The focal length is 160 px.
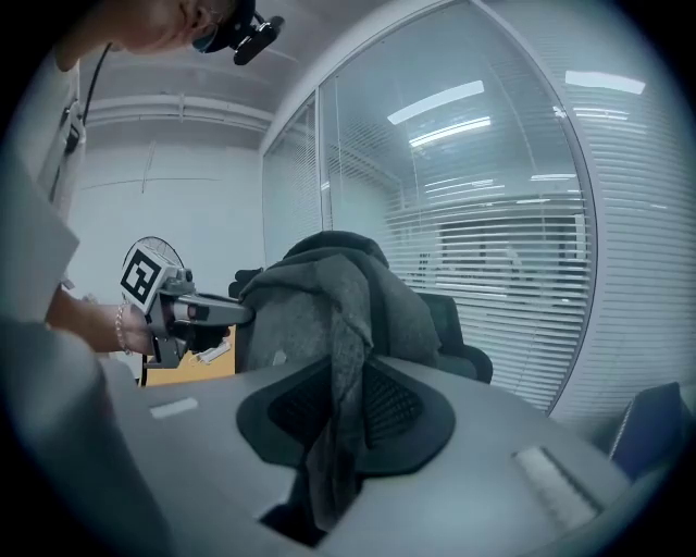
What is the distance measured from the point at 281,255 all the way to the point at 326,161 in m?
0.81

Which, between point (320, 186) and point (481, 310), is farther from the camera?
point (320, 186)

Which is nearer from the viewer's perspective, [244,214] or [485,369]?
[485,369]

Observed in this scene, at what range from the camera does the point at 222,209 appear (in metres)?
1.42

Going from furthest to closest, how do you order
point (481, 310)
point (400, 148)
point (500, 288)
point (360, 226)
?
point (360, 226), point (400, 148), point (481, 310), point (500, 288)

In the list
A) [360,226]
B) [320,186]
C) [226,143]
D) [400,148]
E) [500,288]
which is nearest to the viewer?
[500,288]

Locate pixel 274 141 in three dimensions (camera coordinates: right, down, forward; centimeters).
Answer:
(-71.1, -128.2, 122.9)

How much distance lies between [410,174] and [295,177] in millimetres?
835

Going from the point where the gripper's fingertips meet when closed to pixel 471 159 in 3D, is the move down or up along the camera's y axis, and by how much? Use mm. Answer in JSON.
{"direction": "up", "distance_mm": 395}

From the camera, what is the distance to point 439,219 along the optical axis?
0.46 metres

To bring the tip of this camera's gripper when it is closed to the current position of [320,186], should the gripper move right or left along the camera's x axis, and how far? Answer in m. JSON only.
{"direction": "left", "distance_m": 0.148}

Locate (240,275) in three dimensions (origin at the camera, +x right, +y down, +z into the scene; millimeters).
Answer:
(-1162, -7, 1580)

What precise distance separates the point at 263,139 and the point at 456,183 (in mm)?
2108

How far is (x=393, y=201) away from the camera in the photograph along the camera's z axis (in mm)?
567

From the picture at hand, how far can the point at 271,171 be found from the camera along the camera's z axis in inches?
52.16

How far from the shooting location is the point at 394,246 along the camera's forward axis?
0.59m

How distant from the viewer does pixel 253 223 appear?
1627mm

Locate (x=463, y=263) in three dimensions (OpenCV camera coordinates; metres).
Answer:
(0.340, -0.037, 0.431)

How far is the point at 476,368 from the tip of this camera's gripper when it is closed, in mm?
446

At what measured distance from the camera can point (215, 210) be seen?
1377 mm

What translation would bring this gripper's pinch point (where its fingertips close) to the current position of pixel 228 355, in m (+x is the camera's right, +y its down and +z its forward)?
(-0.534, 0.302, 0.495)

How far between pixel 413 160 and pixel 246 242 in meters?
1.75

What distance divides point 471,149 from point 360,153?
0.45m

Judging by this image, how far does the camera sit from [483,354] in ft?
1.08

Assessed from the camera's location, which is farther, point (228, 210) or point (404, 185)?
point (228, 210)

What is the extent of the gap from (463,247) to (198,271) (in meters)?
2.08

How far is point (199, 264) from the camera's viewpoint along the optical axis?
1.33m
